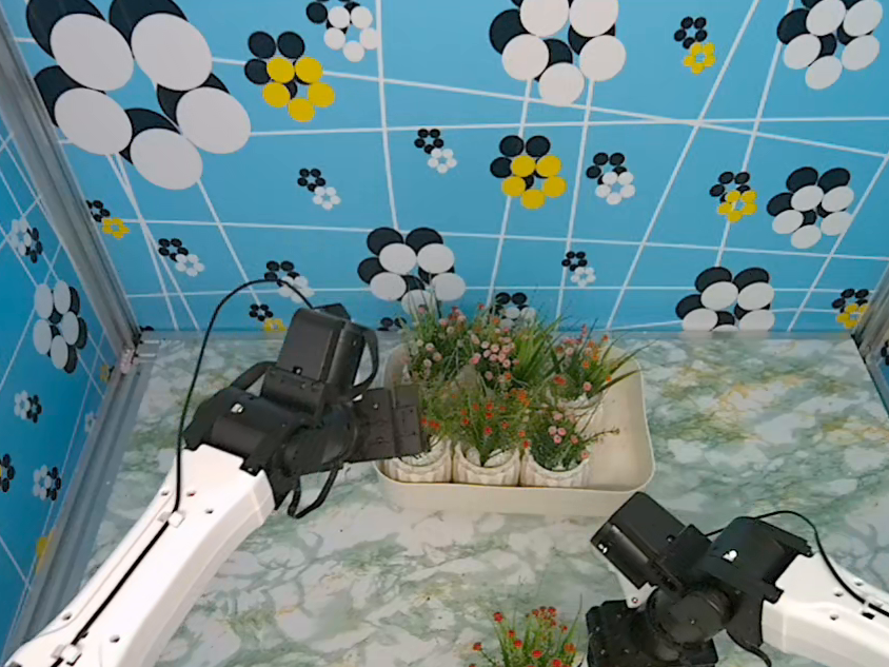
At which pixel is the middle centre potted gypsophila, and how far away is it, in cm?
(558, 431), 93.2 cm
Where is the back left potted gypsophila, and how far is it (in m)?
(442, 348), 1.028 m
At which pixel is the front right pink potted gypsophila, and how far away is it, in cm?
(517, 356), 99.8 cm
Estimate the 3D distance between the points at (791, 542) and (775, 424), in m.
0.603
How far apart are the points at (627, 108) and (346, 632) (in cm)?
73.4
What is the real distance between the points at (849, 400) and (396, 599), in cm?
73.0
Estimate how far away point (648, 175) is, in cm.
105.8
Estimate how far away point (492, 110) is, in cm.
98.4
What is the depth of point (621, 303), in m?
1.232
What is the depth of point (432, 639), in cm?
91.6
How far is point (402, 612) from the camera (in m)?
0.941
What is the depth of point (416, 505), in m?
1.019
